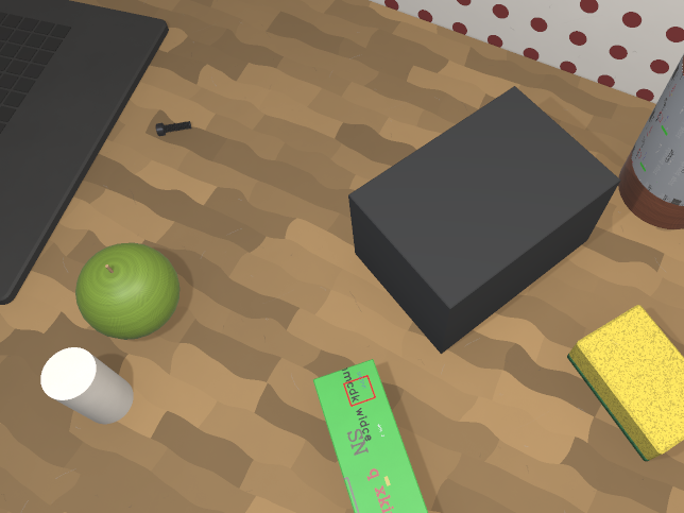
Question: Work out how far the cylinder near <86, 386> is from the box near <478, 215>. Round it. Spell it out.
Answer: thirty centimetres

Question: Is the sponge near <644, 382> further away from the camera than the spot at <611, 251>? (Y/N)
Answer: N

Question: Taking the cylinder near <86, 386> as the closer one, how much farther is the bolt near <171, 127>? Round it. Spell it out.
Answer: eighteen centimetres

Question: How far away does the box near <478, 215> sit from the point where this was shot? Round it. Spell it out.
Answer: forty-eight centimetres

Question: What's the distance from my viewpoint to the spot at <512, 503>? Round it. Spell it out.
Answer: forty-eight centimetres

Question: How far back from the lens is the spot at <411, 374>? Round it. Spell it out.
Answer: fifty-three centimetres

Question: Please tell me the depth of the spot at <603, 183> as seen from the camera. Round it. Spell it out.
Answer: forty-nine centimetres

